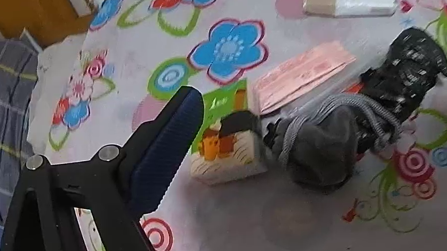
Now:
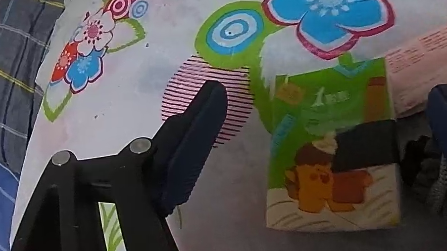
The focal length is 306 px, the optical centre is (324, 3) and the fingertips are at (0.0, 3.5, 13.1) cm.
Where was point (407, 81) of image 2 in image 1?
[267, 92]
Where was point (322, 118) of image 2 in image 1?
[214, 113]
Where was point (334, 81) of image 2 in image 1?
[221, 94]
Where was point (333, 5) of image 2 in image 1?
[230, 53]
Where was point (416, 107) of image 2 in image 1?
[271, 106]
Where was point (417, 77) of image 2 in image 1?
[272, 89]
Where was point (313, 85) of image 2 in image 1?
[211, 98]
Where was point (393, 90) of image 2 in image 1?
[257, 97]
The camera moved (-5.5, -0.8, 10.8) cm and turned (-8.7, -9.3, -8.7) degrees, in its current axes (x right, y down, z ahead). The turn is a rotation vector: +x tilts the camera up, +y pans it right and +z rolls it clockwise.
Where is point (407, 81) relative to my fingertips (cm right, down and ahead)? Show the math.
In image 1: (267, 92)
Lens distortion: too large to triangulate
Depth by eye ≈ 14.2 cm
Right of the camera ≈ 4.0 cm
Down from the camera ≈ 3.8 cm
From the fingertips = (right, down, depth) − fingertips = (4.0, 3.8, 14.2) − (0.0, 3.5, 13.1) = (4.0, 0.3, 1.1) cm
Between the fingers? maybe
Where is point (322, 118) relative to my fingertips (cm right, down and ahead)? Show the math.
In image 1: (214, 113)
Lens distortion: too large to triangulate
Depth by eye ≈ 11.7 cm
Right of the camera ≈ -0.1 cm
Down from the camera ≈ 4.6 cm
From the fingertips = (right, down, depth) − fingertips = (-0.1, 4.6, 11.7) − (0.0, 3.5, 13.1) = (-0.1, 1.1, -1.4) cm
Between the fingers? yes
